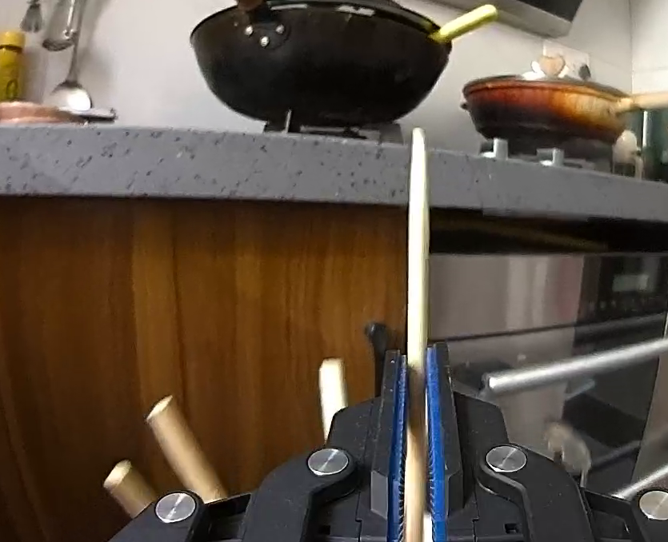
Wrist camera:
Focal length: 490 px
1. Along the viewing direction, how far away is the spot at (617, 377), in inches? Just the number.
20.6
2. Estimate the extra distance from the camera to the spot at (108, 25) compared with the spot at (370, 165). Report lengths in inches. Just the number.
16.3
3. Estimate the camera's range to the spot at (620, 14). Report lengths in inches. Just the number.
45.2
4. Depth of the spot at (177, 506) from the viewer, in inches? Just the number.
2.8
